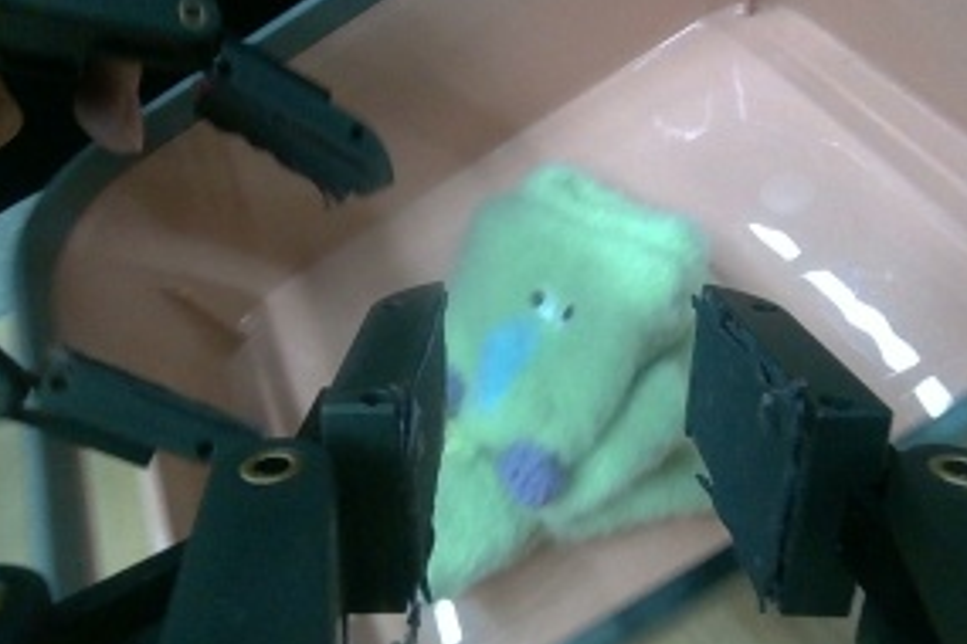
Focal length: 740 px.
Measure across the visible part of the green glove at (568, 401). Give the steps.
Real size: about 10.0 cm
Edge pixels: (568, 167), (568, 540)
Apparent size = 540 - 167 = 373 px
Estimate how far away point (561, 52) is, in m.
0.260
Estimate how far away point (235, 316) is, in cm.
27.6
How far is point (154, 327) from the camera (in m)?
0.241
